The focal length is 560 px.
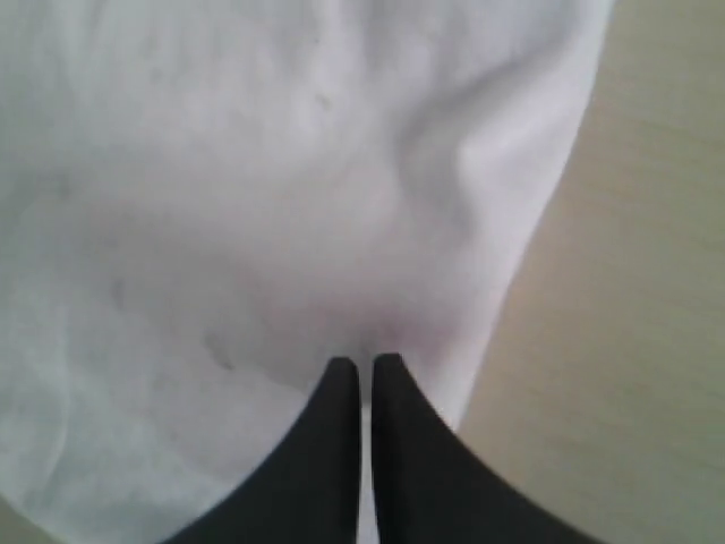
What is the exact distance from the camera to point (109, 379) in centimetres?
20.3

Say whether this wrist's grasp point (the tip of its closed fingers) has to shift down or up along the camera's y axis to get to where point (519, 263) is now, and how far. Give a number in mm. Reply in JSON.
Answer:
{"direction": "up", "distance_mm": 30}

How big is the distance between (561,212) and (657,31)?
43mm

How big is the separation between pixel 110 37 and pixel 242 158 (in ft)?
0.194

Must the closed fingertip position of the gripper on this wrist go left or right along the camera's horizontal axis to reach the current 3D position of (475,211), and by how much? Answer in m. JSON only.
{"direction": "right", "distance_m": 0.026}

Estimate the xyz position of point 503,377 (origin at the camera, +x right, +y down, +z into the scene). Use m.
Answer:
(0.037, 0.034, 0.147)

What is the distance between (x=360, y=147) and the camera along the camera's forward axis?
14.7 centimetres

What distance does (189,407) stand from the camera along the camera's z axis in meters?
0.187

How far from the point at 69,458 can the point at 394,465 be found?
19.1cm

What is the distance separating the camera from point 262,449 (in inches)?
6.87

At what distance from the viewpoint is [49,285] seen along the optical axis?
0.208 meters

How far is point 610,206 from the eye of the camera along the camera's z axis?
128 mm

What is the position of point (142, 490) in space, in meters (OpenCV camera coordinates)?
(-0.078, 0.087, 0.202)

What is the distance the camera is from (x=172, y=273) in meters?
0.182

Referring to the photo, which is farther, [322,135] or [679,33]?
[322,135]

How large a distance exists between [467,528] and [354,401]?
3.8 cm

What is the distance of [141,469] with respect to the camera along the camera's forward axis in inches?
7.92

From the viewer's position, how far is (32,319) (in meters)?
0.213

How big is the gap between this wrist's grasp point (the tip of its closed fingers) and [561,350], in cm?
5.2

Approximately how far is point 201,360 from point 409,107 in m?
0.106

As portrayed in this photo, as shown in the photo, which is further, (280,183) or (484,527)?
(280,183)

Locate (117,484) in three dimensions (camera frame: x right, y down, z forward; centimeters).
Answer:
(-9.0, 8.7, 20.8)

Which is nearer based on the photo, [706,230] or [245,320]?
[706,230]

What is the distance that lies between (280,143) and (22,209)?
114 mm

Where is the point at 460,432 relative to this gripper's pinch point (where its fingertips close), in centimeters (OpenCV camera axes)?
(2.6, 1.7, 3.3)

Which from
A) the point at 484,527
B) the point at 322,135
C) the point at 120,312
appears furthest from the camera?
the point at 120,312

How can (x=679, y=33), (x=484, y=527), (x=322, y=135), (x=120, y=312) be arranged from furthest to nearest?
1. (x=120, y=312)
2. (x=322, y=135)
3. (x=679, y=33)
4. (x=484, y=527)
